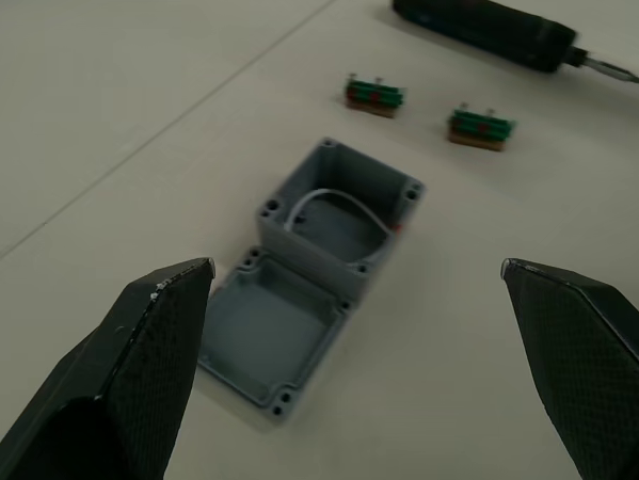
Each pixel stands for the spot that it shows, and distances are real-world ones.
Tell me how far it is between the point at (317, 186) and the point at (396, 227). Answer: Approximately 72 mm
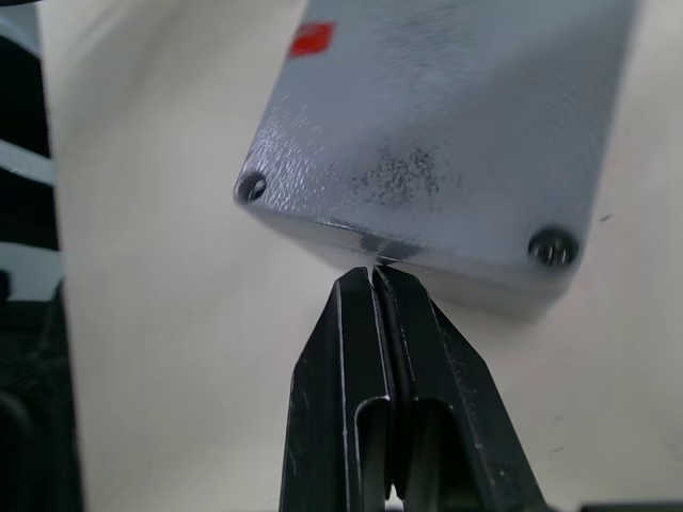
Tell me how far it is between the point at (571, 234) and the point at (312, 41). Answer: Approximately 72 mm
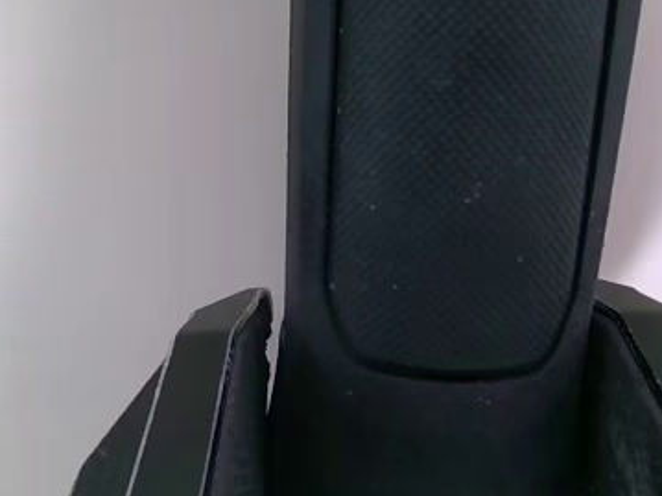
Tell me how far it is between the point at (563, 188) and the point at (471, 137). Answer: Approximately 11 mm
